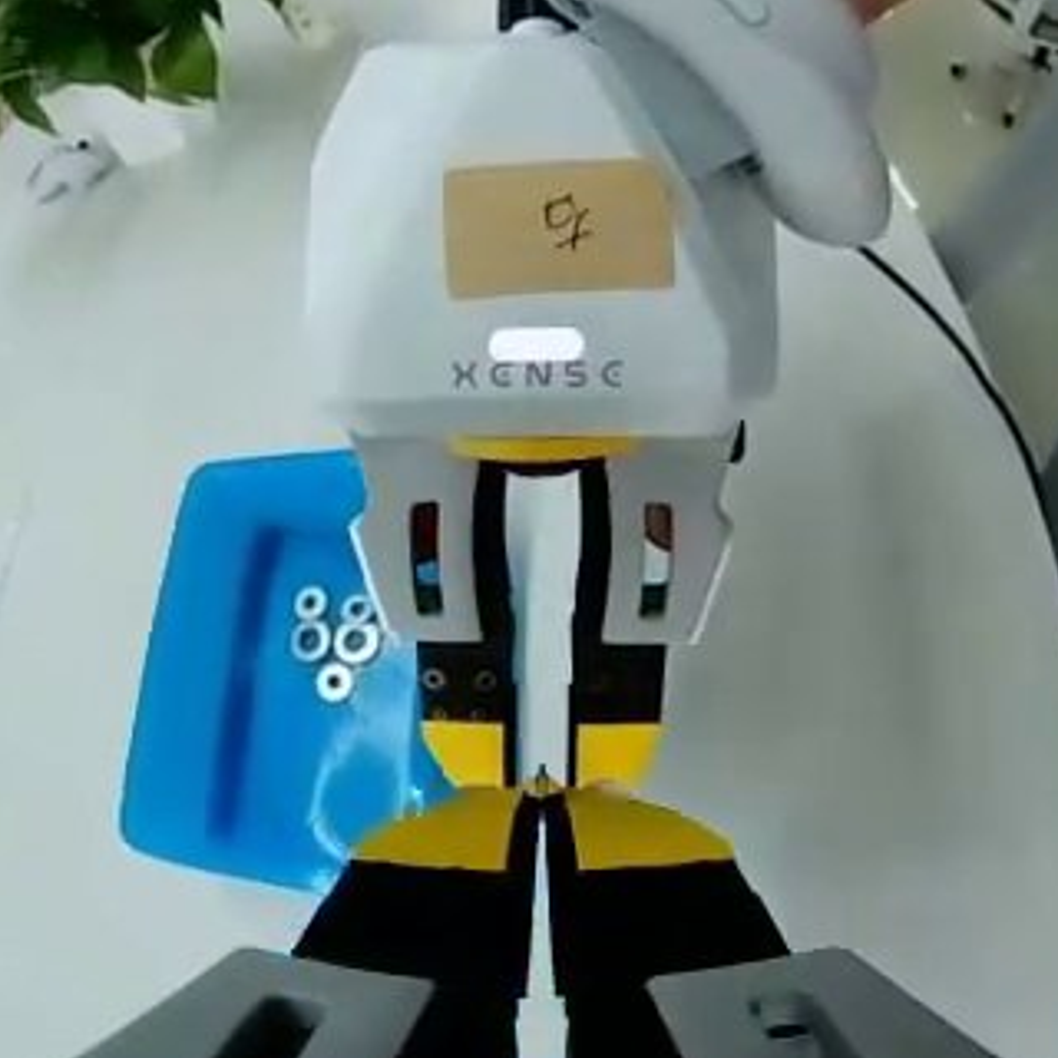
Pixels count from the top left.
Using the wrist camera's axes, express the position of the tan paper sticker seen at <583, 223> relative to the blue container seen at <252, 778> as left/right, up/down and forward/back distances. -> Right by 0.124 m, up by 0.154 m and back by 0.183 m
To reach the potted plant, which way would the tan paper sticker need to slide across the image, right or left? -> Left
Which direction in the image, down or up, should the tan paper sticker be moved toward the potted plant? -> Up
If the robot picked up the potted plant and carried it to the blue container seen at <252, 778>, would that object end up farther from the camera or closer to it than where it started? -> Closer
